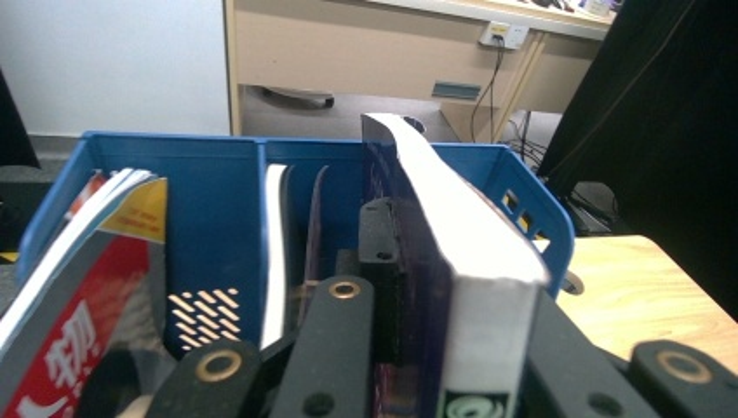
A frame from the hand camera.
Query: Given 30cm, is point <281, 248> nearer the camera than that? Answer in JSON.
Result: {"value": true}
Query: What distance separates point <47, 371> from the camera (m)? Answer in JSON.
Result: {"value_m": 0.136}
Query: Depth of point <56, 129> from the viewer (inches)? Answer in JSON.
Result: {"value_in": 53.3}
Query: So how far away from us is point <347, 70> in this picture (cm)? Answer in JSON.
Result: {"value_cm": 144.8}
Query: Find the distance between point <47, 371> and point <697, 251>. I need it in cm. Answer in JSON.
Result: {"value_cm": 173.8}
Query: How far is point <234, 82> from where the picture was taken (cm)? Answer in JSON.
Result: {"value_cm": 138.1}
